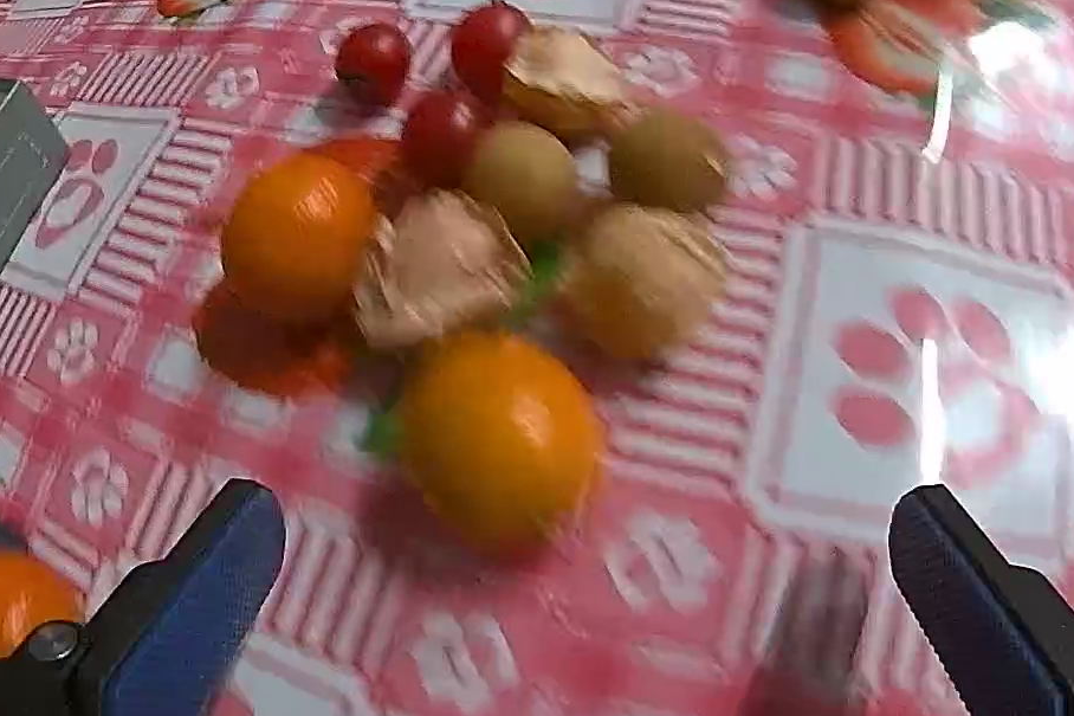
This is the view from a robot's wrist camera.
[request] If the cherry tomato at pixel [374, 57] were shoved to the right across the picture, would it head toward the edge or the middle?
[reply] the middle
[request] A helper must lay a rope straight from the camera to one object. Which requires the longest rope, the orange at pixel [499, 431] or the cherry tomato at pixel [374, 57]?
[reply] the cherry tomato
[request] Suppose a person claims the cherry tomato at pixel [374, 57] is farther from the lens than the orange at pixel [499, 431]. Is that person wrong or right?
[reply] right
